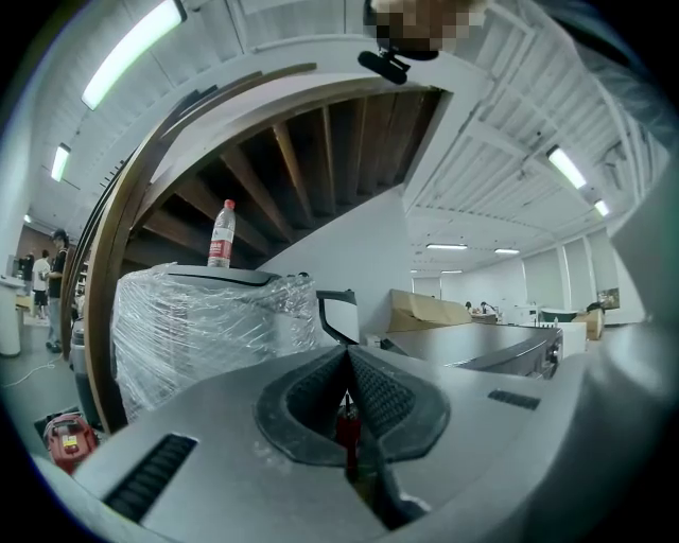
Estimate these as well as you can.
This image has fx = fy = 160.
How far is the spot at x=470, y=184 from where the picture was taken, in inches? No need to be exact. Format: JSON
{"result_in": 68}
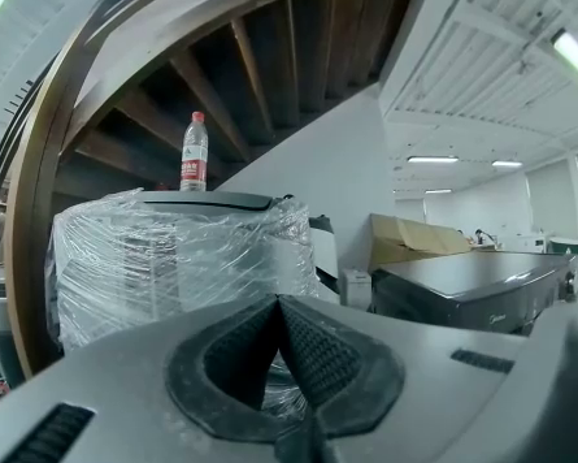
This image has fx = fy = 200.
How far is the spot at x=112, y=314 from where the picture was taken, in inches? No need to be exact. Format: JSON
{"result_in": 10}
